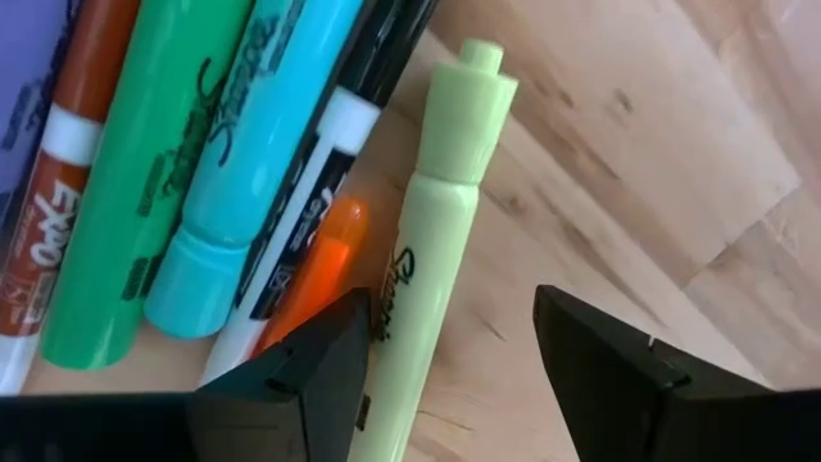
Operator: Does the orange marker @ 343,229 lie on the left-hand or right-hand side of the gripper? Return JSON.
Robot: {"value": "left"}
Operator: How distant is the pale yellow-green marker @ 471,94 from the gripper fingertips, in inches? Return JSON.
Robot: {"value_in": 2.1}
